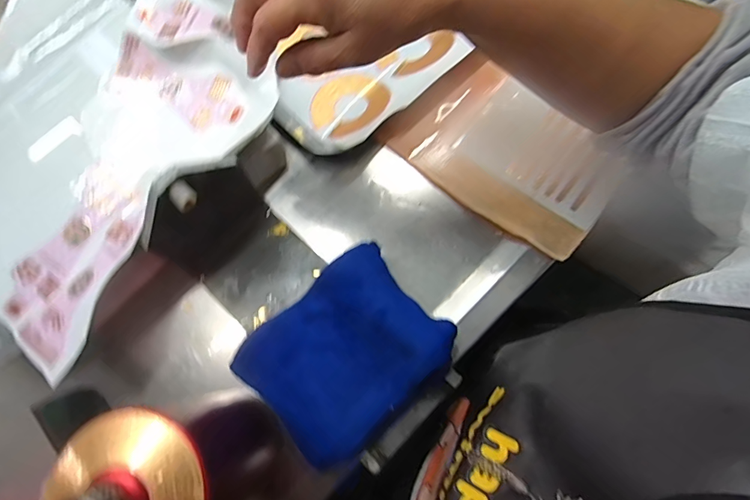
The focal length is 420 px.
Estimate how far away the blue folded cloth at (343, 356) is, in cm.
33.8
